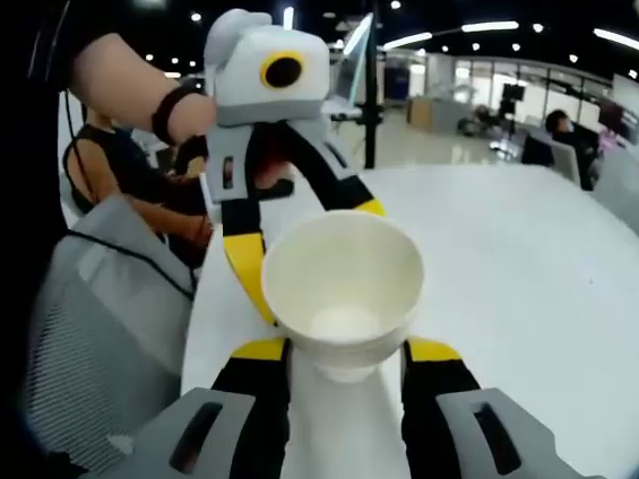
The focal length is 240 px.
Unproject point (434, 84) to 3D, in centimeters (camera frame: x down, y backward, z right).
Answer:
(-348.4, -407.0, 248.6)

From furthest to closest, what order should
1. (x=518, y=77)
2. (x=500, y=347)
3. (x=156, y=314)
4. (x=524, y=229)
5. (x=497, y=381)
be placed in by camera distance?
1. (x=518, y=77)
2. (x=524, y=229)
3. (x=156, y=314)
4. (x=500, y=347)
5. (x=497, y=381)

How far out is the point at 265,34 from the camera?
10.1 cm

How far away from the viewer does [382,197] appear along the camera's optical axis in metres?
0.455

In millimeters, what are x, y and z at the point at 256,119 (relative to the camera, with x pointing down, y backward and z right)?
(-80, -144, -44)

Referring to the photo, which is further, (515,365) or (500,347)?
(500,347)

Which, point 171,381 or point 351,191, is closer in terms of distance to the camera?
point 351,191

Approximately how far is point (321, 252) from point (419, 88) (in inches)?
234.94

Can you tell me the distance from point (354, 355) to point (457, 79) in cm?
612.4

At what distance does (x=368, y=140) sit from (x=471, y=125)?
471.0 cm

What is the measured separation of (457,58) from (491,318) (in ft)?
20.356

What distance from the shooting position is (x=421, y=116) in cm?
409.0

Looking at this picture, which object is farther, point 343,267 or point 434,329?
point 434,329

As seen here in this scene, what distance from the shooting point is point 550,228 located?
32.5 cm

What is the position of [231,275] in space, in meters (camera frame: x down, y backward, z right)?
(0.048, -0.307, -0.119)

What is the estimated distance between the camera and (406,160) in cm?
308.9

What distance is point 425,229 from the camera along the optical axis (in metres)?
0.358

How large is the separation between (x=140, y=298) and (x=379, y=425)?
0.265 meters

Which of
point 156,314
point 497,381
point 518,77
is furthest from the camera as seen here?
point 518,77

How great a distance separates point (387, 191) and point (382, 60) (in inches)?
223.79

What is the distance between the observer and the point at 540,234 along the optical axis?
1.038 feet

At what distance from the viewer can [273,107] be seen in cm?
13.8

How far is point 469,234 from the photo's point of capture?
0.337 metres
